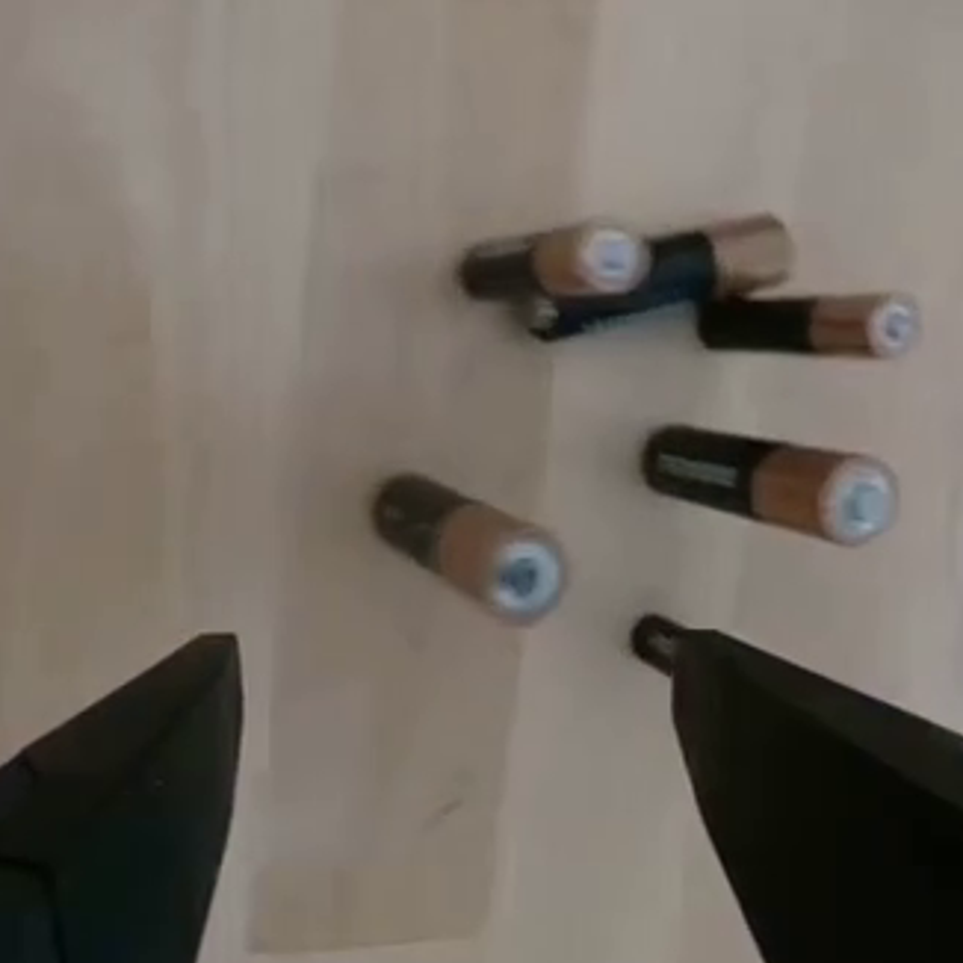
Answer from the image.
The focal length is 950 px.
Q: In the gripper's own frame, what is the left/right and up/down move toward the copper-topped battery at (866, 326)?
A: 62 millimetres right, 32 millimetres up
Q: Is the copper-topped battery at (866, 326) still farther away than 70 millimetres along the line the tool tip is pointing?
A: no
